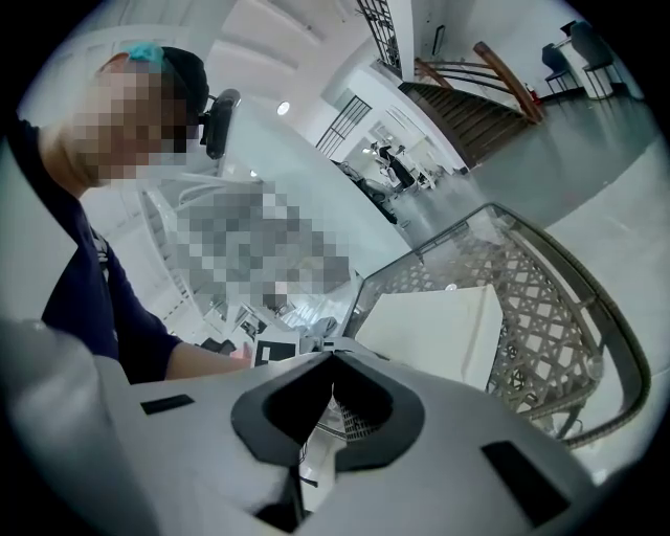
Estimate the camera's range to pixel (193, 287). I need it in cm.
approx. 90.1 centimeters
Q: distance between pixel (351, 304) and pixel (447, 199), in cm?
approx. 179.1 centimeters
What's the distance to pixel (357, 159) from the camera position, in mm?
approx. 4430 millimeters
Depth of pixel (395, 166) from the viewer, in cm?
approx. 333.3 centimeters
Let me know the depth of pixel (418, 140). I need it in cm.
approx. 185.3 centimeters
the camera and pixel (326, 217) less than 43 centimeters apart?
no
